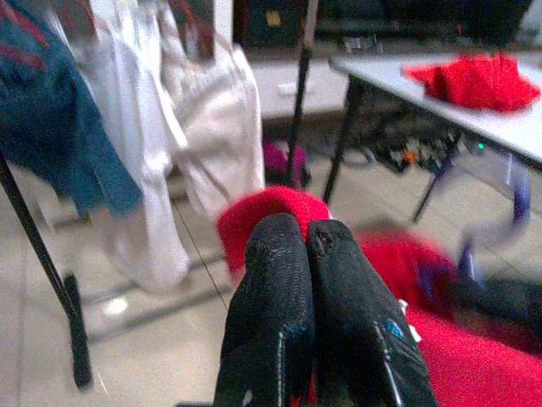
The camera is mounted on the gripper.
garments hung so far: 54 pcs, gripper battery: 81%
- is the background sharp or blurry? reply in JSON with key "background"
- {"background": "blurry"}
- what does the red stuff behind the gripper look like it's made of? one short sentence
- It looks like it's made of fabric.
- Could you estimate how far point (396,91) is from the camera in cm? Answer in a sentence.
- Point (396,91) sits 75.3 centimeters from the camera.
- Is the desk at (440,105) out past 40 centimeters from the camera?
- yep
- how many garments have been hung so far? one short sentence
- 54 pieces have been hung so far.
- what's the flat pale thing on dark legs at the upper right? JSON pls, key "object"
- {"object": "table"}
